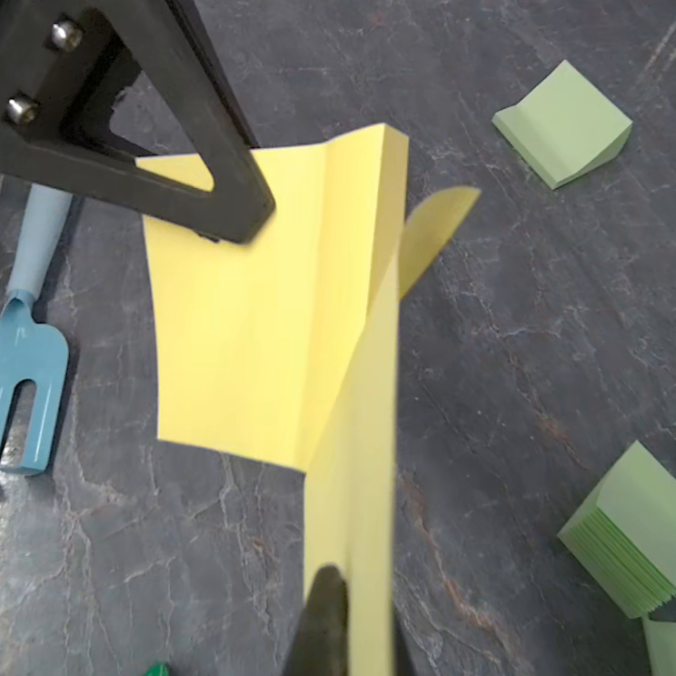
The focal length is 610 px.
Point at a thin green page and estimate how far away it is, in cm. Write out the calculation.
Pixel: (563, 127)
Edges: (534, 88), (598, 166)
Apparent span = √((598 − 534)² + (166 − 88)²) = 101 px
Physical span ≈ 8.0 cm
Distance from the camera = focal length × physical span / apparent span = 610 × 8.0 / 101 = 48.3 cm
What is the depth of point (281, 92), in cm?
49.0
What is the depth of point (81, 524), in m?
0.311
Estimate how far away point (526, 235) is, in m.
0.453
